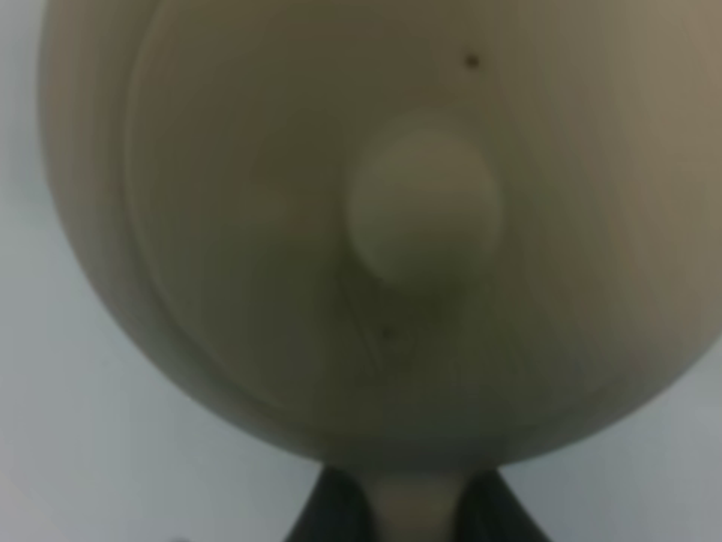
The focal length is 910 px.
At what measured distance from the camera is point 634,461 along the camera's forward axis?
7.79 inches

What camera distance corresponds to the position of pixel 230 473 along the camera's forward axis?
0.239 metres

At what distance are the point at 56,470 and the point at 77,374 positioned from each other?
3.2cm

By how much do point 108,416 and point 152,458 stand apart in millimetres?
17

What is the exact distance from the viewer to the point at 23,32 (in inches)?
9.25

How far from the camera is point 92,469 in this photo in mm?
258

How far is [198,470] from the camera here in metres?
0.243

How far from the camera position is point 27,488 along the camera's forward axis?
269 millimetres

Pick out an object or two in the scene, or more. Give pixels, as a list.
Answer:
- teapot (428,194)

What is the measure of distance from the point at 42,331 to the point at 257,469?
0.073 m

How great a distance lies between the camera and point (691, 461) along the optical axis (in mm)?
193

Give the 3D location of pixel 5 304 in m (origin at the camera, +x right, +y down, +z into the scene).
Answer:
(-0.098, 0.009, 0.258)

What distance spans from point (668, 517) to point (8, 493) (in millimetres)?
185

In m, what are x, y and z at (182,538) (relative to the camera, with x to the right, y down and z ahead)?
(-0.048, 0.072, 0.250)

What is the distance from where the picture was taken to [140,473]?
25.1cm
